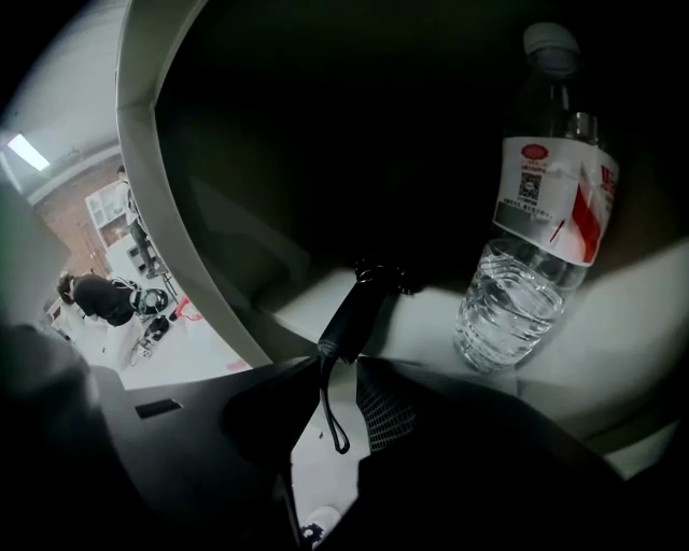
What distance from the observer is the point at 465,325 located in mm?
109

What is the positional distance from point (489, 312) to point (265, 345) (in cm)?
24.0

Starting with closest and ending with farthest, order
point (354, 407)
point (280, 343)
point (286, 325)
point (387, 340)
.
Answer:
point (387, 340)
point (286, 325)
point (280, 343)
point (354, 407)

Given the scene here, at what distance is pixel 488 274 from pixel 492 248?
0.057 feet

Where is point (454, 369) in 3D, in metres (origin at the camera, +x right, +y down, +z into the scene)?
(0.106, 0.089, 0.123)

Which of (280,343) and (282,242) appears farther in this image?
(280,343)

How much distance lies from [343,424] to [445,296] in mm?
299

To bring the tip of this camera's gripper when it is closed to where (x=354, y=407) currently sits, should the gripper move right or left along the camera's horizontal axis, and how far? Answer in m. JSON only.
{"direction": "right", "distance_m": 0.030}

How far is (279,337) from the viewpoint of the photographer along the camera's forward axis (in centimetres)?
21.2

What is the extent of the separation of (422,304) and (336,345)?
111mm

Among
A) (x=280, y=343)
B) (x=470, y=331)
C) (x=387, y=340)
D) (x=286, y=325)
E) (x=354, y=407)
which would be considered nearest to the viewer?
(x=470, y=331)

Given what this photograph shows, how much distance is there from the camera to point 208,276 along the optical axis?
11.3 centimetres

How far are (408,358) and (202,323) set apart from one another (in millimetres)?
753

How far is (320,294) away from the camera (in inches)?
8.15

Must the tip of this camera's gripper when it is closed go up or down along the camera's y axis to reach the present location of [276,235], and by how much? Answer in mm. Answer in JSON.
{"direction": "up", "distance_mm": 99}

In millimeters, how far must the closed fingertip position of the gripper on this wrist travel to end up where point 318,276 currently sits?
136

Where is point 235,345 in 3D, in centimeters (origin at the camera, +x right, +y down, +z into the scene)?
(-12.1, 7.9, 15.4)

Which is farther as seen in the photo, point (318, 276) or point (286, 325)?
point (318, 276)

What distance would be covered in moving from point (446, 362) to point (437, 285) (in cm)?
9.6

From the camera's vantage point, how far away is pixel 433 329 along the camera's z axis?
148 mm

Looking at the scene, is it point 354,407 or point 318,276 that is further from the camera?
point 354,407

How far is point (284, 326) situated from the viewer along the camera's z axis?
0.183 m

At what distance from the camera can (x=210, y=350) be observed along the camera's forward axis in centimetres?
53.9

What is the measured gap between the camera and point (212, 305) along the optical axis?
0.403 ft

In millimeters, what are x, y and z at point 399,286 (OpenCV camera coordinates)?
(63, 12, 174)

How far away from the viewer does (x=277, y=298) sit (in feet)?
0.635

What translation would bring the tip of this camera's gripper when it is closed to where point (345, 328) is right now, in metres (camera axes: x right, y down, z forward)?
(0.009, -0.010, 0.022)
